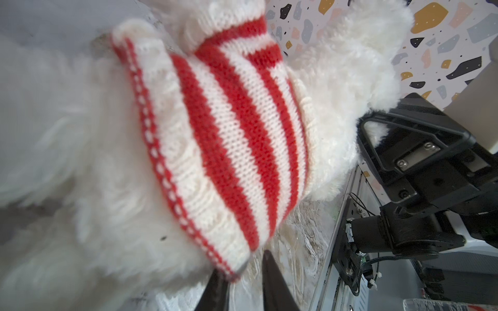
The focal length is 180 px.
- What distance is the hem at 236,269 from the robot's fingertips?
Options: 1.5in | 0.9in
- 0.9in
